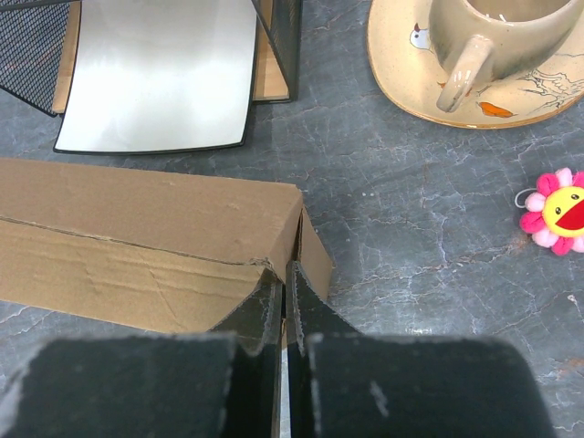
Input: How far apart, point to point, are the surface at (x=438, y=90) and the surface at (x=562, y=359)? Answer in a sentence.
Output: The real-world distance between the surface at (x=438, y=90) and the surface at (x=562, y=359) is approximately 9.6 in.
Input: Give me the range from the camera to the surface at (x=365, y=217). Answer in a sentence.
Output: The surface at (x=365, y=217) is at a depth of 12.9 in.
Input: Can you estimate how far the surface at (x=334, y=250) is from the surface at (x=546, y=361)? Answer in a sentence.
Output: The distance separating the surface at (x=546, y=361) and the surface at (x=334, y=250) is roughly 7.4 in.
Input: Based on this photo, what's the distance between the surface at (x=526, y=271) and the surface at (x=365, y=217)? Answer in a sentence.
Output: The actual distance between the surface at (x=526, y=271) and the surface at (x=365, y=217) is close to 5.5 in.
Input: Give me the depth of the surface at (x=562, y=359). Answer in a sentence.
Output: Looking through the camera, the surface at (x=562, y=359) is about 10.9 in away.
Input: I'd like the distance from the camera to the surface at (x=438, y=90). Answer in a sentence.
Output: From the viewpoint of this photo, the surface at (x=438, y=90) is 12.7 in away.
